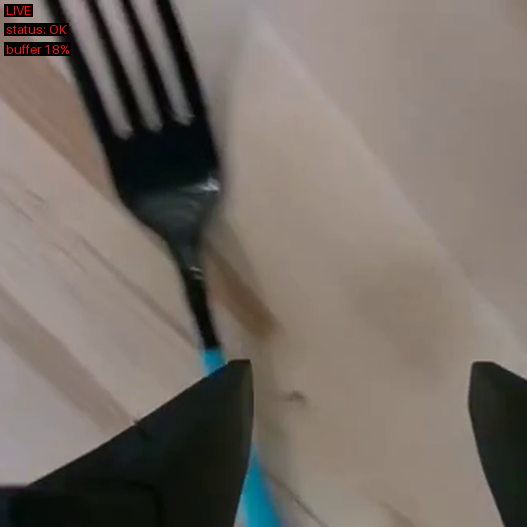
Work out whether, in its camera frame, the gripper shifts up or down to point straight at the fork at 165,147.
Up
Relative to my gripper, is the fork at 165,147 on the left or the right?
Left
